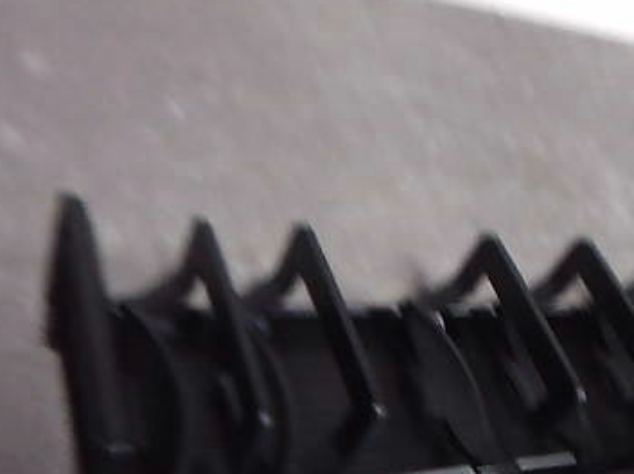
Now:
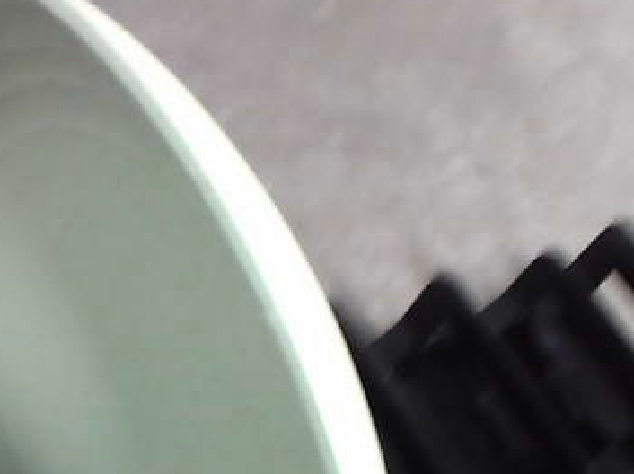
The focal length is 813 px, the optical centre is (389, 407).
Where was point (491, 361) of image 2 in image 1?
[610, 302]
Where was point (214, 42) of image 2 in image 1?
[433, 98]
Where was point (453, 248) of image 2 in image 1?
hidden
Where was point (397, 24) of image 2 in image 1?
[582, 103]
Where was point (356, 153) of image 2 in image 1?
[531, 185]
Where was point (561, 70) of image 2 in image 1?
out of view
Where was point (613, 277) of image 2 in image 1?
out of view
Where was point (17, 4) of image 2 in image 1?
out of view
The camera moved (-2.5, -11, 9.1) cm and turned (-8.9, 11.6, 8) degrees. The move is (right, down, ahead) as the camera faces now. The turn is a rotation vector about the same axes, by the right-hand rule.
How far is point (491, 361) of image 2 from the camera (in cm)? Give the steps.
Same point in image 1: (610, 302)
Lens distortion: small
With the camera's turn undone = (610, 302) rotated by (8.9, -11.6, -8) degrees = (420, 157)
Shift in y = 157 - 361 = -204 px
Pixels from centre = 157 - 407 = -250 px
Depth = (focal length * move down - pixels from centre * move ahead) / shift = (813 * (-11) - (-250) * 9.1) / (-204) = (-8943 - (-2275)) / (-204) = -6668 / (-204) = 32.7 cm
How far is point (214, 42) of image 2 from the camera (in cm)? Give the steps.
Same point in image 1: (433, 98)
Lens distortion: small
With the camera's turn undone = (433, 98) rotated by (8.9, -11.6, -8) degrees = (207, -55)
Shift in y = -55 - 42 = -97 px
Pixels from centre = -55 - 407 = -462 px
Depth = (focal length * move down - pixels from centre * move ahead) / shift = (813 * (-11) - (-462) * 9.1) / (-97) = (-8943 - (-4204.2)) / (-97) = -4738.8 / (-97) = 48.9 cm
